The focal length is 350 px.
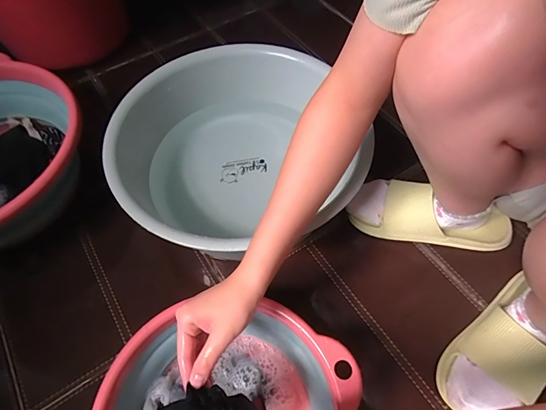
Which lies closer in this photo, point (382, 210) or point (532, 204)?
point (532, 204)

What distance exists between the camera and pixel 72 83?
30.92 inches

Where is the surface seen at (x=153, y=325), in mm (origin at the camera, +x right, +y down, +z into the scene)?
(-143, 145, 424)

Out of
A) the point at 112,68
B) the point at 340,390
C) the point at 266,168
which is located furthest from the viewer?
the point at 112,68

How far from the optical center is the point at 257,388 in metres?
0.454

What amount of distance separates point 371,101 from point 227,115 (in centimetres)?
37.9

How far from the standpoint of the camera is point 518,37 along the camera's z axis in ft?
0.714

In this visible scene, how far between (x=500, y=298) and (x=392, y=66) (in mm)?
402

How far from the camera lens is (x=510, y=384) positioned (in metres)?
0.444

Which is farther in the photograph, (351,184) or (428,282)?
(428,282)

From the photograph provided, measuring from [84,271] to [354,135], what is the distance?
581 mm

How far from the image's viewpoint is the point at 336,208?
0.448 metres

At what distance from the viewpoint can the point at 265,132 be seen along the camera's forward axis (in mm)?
671

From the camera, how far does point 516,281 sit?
526 mm

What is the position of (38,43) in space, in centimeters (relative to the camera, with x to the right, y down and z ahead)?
(-60.0, -41.2, 90.5)

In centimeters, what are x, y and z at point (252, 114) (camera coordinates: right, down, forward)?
(-4.0, -17.4, 68.2)

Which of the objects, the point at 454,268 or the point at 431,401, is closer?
the point at 431,401

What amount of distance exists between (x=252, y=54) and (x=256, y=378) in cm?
52.6

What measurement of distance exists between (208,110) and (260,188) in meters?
0.185

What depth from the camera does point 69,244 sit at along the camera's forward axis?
2.102ft

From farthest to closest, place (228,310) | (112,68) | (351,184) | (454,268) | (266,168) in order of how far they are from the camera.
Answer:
(112,68), (266,168), (454,268), (351,184), (228,310)

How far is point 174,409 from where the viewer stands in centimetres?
42.1

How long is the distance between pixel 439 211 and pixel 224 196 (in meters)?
0.342
